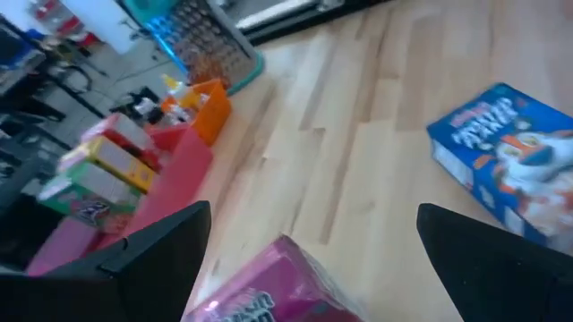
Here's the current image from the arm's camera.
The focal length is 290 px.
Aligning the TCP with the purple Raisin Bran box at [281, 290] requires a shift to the left.
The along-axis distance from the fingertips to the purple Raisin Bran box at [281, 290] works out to 9 mm.
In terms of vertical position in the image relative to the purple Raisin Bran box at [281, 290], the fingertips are further up.
